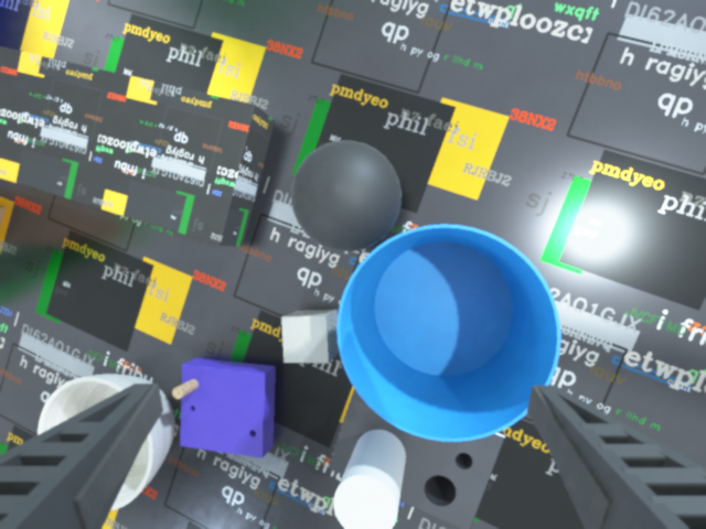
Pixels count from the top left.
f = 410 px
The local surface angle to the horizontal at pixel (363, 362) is 88 deg.
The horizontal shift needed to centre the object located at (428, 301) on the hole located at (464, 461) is 8.6 centimeters.
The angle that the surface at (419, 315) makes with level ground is 0 deg.
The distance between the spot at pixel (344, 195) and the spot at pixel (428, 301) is 9.9 centimeters.
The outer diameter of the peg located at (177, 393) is 0.8 centimeters.
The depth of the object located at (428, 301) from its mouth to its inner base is 8.5 centimeters.
